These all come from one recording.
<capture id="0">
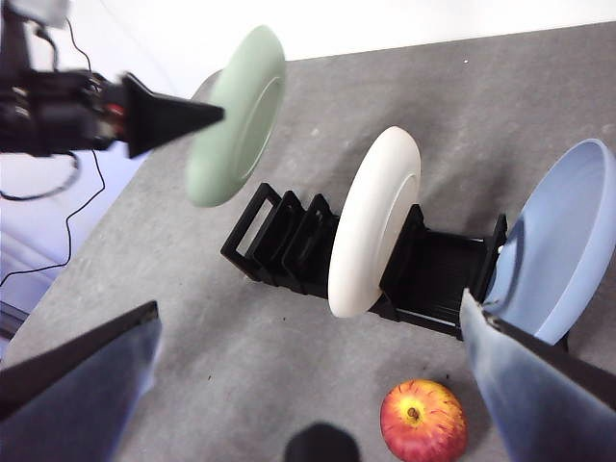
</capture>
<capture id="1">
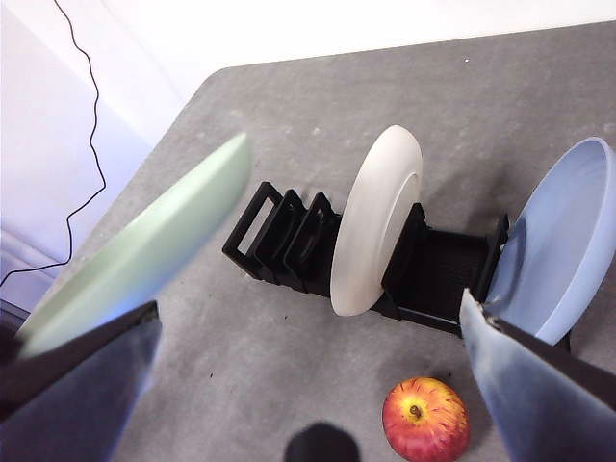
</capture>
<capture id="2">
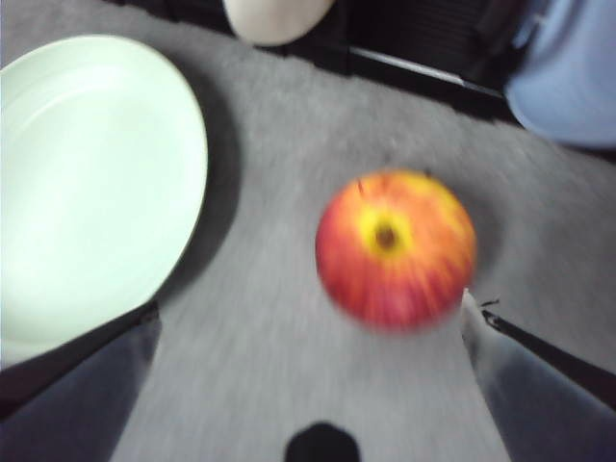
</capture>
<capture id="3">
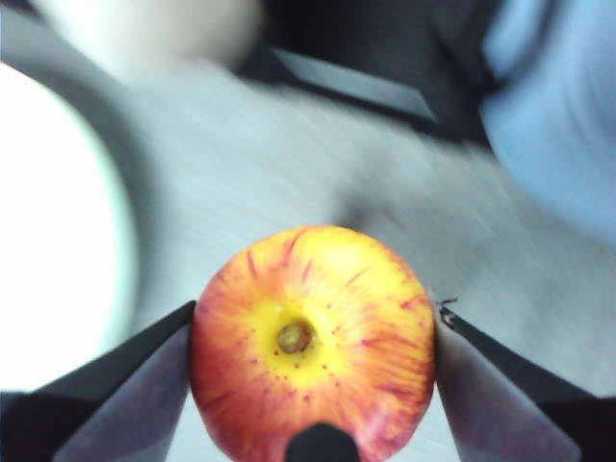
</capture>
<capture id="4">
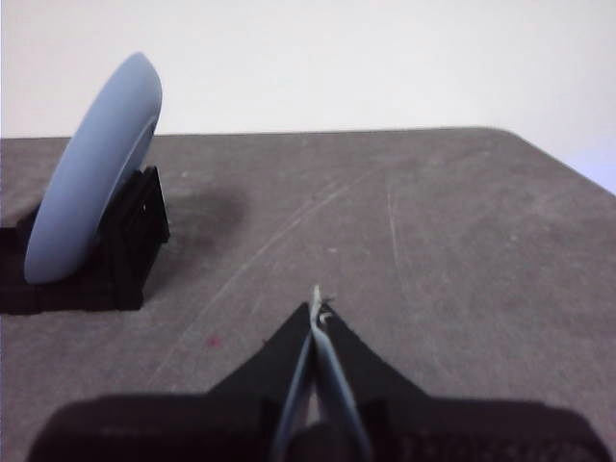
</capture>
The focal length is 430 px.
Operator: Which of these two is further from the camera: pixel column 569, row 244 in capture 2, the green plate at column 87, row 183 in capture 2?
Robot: the green plate at column 87, row 183 in capture 2
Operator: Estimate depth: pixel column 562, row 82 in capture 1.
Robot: about 569mm
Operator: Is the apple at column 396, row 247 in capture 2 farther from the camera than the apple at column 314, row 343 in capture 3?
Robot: yes
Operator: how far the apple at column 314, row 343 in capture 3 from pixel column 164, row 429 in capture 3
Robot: about 41mm
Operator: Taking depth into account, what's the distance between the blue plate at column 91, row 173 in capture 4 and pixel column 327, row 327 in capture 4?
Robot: about 221mm
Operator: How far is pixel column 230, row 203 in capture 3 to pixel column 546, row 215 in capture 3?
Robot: about 150mm
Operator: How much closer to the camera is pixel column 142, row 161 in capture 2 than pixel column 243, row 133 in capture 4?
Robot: 476mm
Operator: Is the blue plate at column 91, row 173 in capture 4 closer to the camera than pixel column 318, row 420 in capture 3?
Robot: no
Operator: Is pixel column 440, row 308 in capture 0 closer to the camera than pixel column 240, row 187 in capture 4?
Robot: yes
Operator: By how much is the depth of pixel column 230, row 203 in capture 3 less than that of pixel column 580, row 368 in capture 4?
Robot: 70mm
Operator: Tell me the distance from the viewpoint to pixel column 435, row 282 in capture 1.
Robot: about 489mm
